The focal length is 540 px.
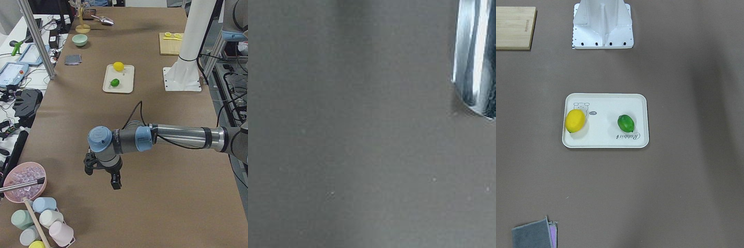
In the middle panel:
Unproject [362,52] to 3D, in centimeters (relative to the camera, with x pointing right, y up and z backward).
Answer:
(-0.6, 4.5, -35.6)

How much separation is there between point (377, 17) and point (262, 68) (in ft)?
0.262

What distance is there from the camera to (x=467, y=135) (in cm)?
34.7

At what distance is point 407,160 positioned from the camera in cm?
35.0

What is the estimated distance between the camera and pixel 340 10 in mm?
358

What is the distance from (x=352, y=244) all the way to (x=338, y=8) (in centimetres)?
15.2

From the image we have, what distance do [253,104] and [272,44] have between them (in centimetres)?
4.0

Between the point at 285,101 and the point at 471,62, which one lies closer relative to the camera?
the point at 471,62

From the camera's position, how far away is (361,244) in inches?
13.84

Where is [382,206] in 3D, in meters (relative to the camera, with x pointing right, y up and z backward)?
(0.007, -0.054, -0.351)

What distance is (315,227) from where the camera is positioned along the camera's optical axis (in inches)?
13.98

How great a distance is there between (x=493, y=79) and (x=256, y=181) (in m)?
0.165

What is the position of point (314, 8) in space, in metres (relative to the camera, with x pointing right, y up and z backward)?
(-0.035, 0.072, -0.360)

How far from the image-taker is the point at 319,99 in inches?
14.08

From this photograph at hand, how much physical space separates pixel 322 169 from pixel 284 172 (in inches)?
0.96

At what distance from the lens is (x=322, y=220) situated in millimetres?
355

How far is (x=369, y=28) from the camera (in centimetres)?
35.6

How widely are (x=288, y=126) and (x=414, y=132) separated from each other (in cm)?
8.1

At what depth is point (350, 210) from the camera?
0.353m

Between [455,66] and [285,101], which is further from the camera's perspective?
[285,101]
